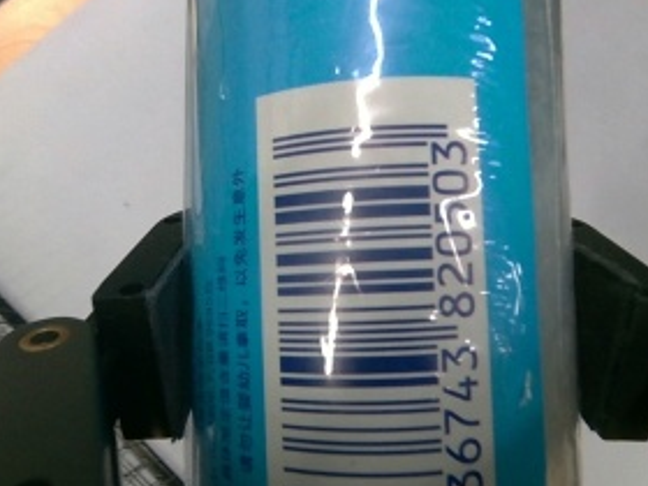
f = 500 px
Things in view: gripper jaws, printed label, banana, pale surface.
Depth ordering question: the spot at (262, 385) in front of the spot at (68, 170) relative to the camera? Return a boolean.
true
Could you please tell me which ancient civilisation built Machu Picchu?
The Inca
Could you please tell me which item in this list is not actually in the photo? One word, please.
Banana
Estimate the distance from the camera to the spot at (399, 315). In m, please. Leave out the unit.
0.063
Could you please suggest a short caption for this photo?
Gripper holding a labelled cylindrical container
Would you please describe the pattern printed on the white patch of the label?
It has dark blue parallel bars of varying thickness, with digits printed alongside them.
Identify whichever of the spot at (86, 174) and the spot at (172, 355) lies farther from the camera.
spot at (86, 174)
